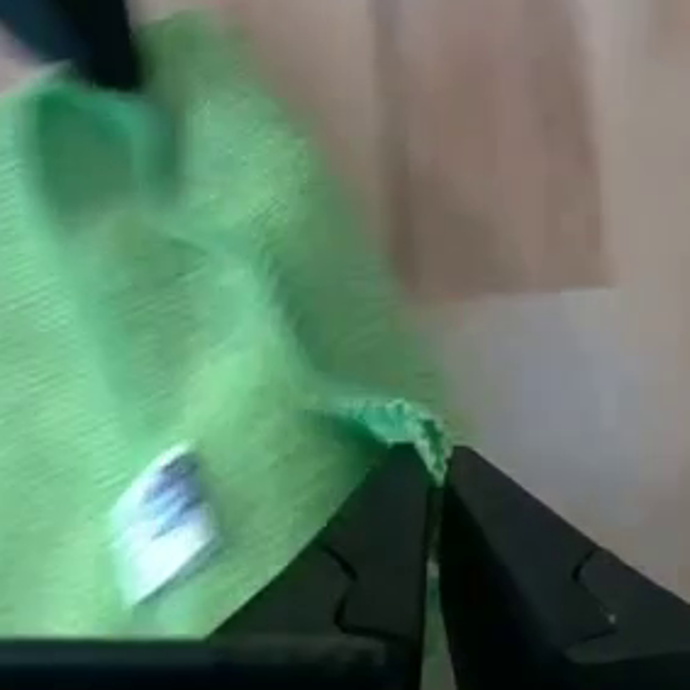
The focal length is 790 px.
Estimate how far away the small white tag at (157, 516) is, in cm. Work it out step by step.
Real size ≈ 1.8 cm
Endpoints: (145, 470), (174, 576)
Size in pixels = √((174 − 145)² + (576 − 470)²) = 110 px
Depth = focal length × real size / size in pixels = 790 × 1.8 / 110 = 12.9 cm
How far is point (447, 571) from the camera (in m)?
0.09
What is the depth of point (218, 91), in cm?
14.9
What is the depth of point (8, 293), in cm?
14.5
